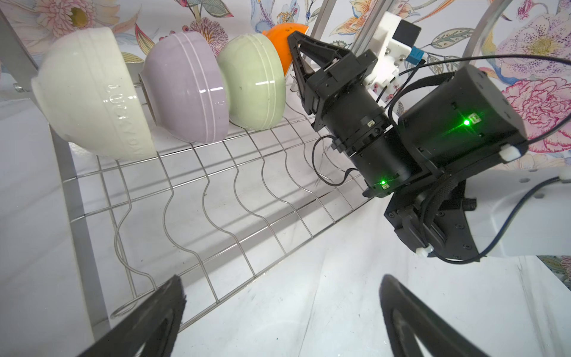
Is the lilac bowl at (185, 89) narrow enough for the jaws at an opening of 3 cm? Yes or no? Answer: No.
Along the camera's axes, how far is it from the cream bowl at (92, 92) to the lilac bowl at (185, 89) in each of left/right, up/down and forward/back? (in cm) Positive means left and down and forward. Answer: -5.2, -1.6, +3.7
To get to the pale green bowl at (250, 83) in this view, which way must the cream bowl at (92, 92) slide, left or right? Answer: right
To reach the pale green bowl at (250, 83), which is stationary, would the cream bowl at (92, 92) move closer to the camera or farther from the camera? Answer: farther
